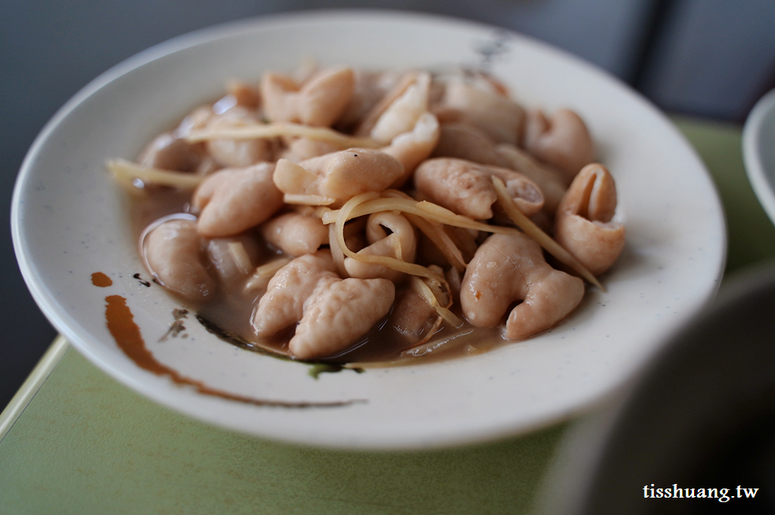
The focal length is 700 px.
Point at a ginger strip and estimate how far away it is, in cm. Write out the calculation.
Pixel: (418, 211)
Opposite edges: (325, 214), (515, 229)
Span in pixels = sqrt((515 - 325)**2 + (229 - 214)**2) = 191 px
Actual span ~ 5.2 cm
Depth = focal length * actual span / span in pixels = 700 * 5.2 / 191 = 19.1 cm
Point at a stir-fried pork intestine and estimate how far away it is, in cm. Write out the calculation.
Pixel: (376, 213)
Opposite edges: (116, 178), (620, 224)
Span in pixels = sqrt((620 - 116)**2 + (224 - 178)**2) = 506 px
Actual span ~ 14.3 cm
Depth = focal length * actual span / span in pixels = 700 * 14.3 / 506 = 19.8 cm
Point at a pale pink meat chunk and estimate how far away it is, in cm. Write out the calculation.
Pixel: (474, 187)
Opposite edges: (415, 178), (542, 199)
Span in pixels = sqrt((542 - 415)**2 + (199 - 178)**2) = 129 px
Actual span ~ 3.6 cm
Depth = focal length * actual span / span in pixels = 700 * 3.6 / 129 = 19.5 cm
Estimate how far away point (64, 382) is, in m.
0.186
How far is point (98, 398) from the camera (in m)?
0.182
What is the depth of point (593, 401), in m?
0.155
